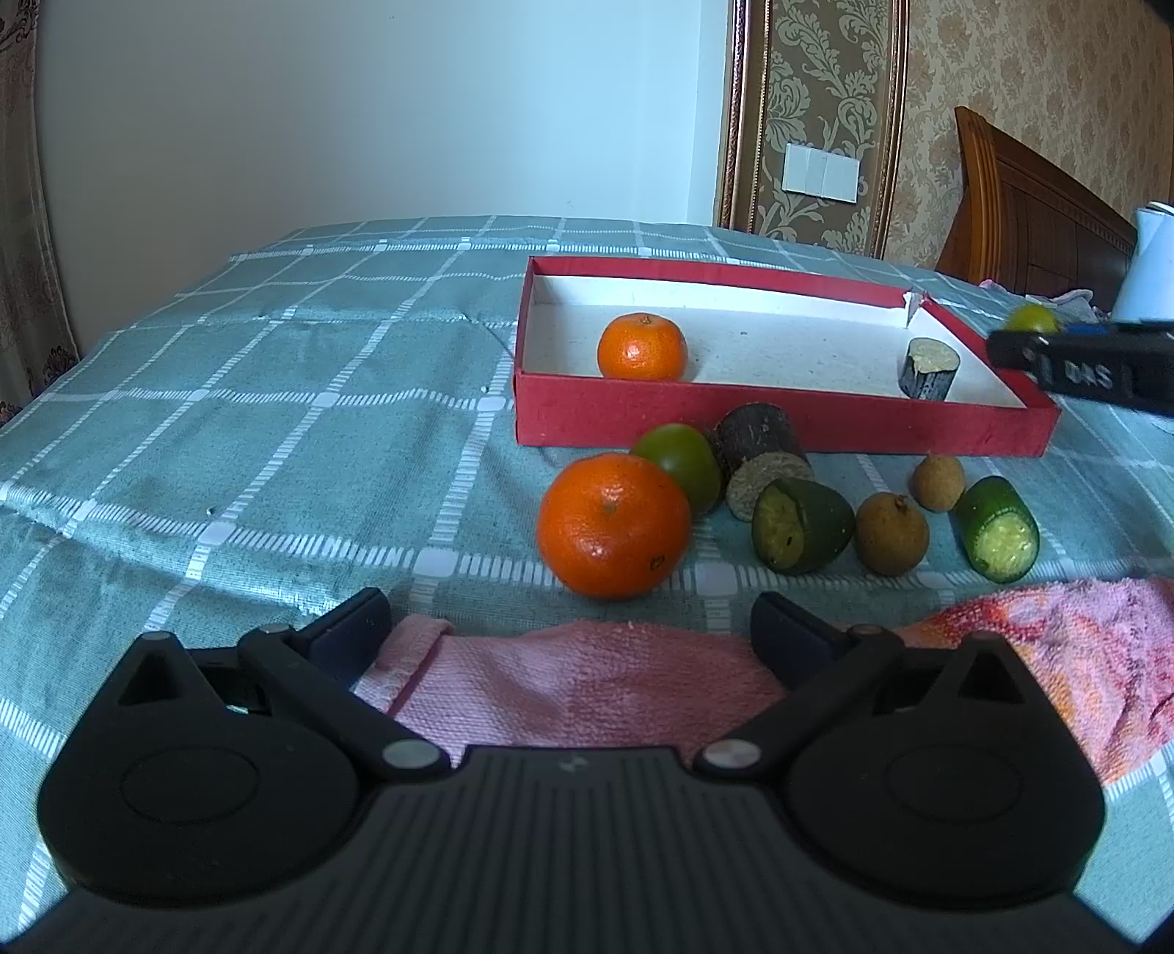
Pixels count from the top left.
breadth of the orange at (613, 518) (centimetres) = 4.3
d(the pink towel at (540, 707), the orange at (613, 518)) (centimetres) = 5.4
